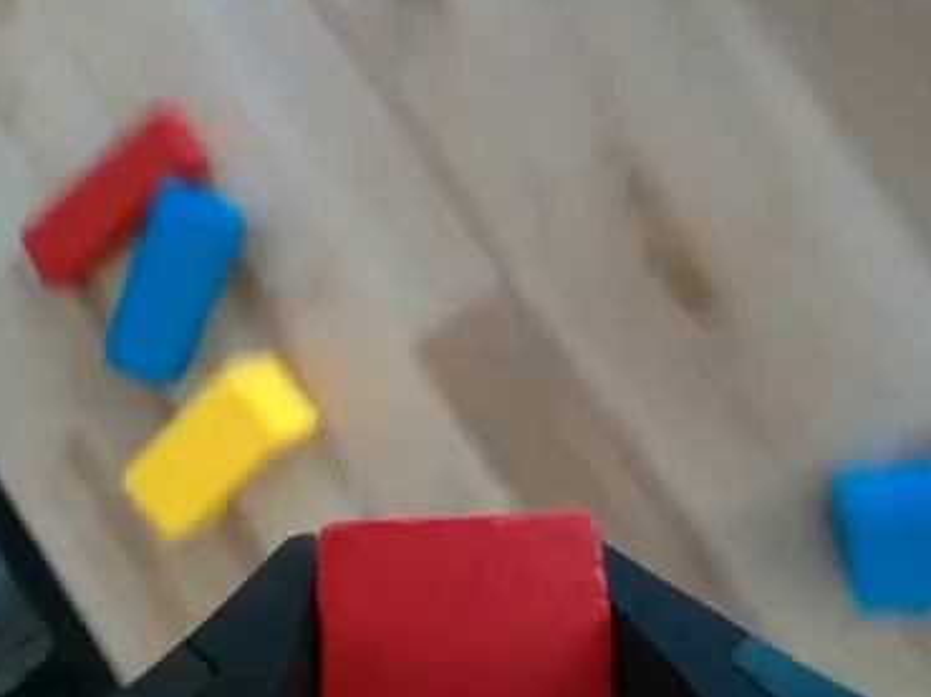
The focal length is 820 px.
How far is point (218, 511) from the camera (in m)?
0.306
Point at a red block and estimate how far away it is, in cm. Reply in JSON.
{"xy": [462, 657], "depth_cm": 8.3}
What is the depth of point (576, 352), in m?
0.250
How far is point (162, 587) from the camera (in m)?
0.321
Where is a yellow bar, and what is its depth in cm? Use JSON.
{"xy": [215, 448], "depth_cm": 26.5}
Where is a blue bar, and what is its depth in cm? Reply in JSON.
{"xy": [172, 281], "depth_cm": 26.5}
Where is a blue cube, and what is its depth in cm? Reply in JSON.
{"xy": [914, 536], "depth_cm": 19.8}
